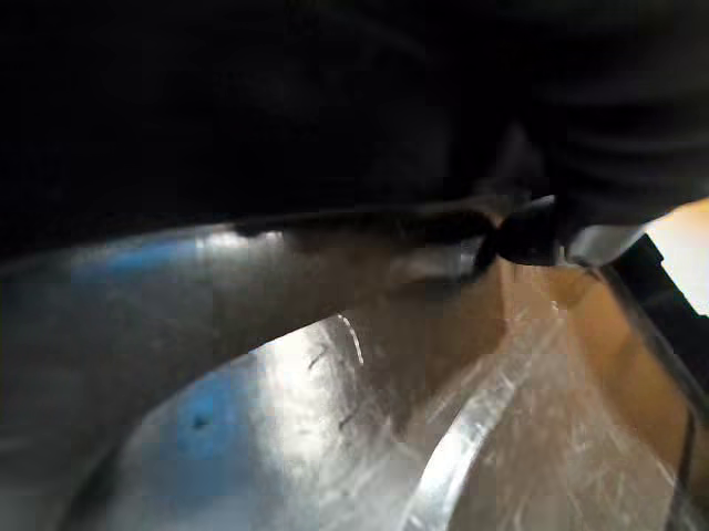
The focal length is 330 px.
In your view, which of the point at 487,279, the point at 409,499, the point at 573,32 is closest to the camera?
the point at 573,32

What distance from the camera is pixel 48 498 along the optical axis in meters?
0.04

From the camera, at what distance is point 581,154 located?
1.93 inches

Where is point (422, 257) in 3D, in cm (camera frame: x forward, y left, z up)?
(8.1, -1.4, 0.5)

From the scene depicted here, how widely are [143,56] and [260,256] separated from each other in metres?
0.03

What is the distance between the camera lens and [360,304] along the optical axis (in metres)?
0.07

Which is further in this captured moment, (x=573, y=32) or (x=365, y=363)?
(x=365, y=363)

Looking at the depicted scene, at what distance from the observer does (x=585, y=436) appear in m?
0.10

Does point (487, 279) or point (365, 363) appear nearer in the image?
point (365, 363)

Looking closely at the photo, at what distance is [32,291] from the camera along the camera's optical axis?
4.1 centimetres

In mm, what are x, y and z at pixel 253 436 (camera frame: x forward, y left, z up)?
(50, 17, -24)

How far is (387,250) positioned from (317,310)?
0.02 meters

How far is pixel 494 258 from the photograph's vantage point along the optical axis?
0.10m

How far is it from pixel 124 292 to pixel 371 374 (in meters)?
0.04

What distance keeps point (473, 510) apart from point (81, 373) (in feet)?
0.26

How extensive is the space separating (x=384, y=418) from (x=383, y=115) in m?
0.06

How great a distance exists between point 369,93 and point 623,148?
4.1 centimetres

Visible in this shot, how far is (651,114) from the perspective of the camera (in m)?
0.04

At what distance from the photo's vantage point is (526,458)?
8.2 cm

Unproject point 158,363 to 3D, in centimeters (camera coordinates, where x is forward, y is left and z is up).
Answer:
(4.7, 2.9, -1.2)

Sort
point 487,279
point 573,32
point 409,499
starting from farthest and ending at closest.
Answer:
point 487,279
point 409,499
point 573,32

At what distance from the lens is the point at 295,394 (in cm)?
5.6

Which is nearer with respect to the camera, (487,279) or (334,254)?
(334,254)
